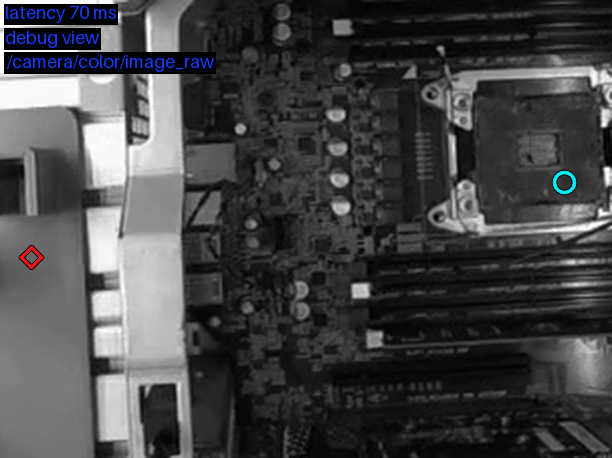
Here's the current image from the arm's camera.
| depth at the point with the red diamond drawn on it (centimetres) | 37 |
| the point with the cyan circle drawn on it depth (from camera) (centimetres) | 37 |
